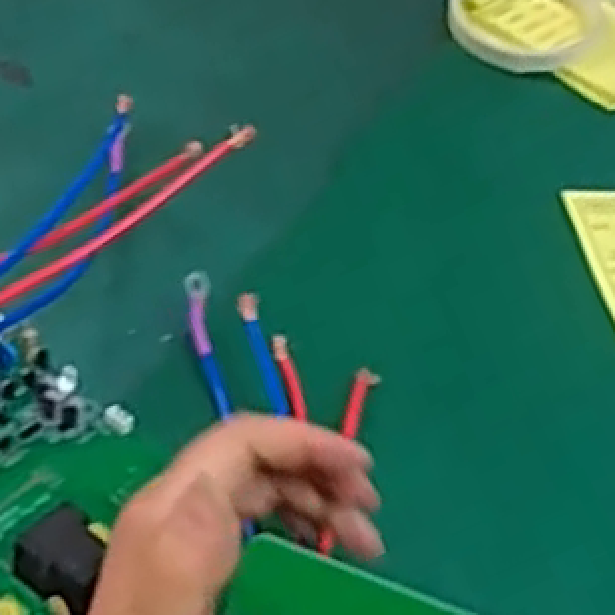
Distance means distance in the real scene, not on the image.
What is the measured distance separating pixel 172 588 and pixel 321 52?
1.333ft

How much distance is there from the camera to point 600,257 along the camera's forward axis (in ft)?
2.044

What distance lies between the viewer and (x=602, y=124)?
2.254 feet

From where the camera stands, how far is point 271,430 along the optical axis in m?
0.412

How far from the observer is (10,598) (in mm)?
441

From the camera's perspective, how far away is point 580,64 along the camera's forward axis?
707 millimetres

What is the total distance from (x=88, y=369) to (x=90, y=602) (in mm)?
145

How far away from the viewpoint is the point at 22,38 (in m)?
0.708

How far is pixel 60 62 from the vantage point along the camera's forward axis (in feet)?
2.253

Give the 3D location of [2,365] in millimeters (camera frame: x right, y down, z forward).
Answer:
(-131, 25, 515)

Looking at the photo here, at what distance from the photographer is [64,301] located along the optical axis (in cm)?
55.3

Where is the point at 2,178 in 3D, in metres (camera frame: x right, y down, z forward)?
(-0.157, -0.066, 0.609)

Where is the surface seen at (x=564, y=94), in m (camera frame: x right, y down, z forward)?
(0.145, -0.122, 0.696)

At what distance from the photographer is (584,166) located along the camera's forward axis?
0.661 m
